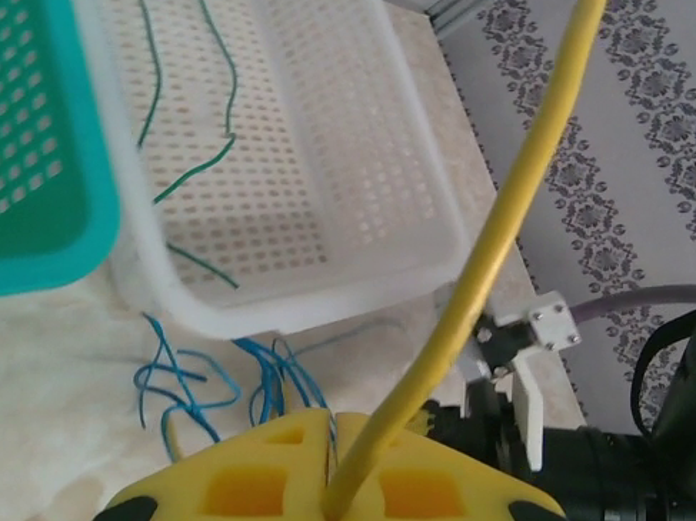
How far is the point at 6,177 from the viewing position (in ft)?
0.805

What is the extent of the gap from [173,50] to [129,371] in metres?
0.237

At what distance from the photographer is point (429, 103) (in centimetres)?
68.6

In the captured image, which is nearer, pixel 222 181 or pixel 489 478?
pixel 489 478

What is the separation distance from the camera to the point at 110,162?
0.748 feet

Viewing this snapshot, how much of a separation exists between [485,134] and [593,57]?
0.173m

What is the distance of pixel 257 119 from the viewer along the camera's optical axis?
1.466ft

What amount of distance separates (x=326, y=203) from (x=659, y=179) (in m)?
0.454

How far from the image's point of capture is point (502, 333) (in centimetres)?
24.0

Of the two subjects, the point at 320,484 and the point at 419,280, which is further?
the point at 419,280

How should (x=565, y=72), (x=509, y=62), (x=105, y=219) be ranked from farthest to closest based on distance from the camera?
(x=509, y=62) > (x=105, y=219) > (x=565, y=72)

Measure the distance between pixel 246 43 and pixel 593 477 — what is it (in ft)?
1.319

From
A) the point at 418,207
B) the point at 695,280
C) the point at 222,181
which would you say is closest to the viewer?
the point at 222,181

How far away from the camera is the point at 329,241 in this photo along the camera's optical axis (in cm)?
45.8

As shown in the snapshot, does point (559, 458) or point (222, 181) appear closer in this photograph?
point (559, 458)

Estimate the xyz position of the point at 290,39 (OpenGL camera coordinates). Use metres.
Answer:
(-0.050, 0.192, -0.477)

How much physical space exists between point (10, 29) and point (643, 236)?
0.697m

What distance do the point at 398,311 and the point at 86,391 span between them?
0.281m

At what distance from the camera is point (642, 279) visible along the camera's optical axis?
2.324 ft

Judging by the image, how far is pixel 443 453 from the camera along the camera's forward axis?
0.077 m

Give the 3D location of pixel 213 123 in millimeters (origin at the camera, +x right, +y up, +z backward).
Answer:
(-100, 102, -411)

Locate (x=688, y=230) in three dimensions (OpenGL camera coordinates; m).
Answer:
(0.401, 0.036, -0.672)

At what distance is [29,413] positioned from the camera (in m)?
0.272
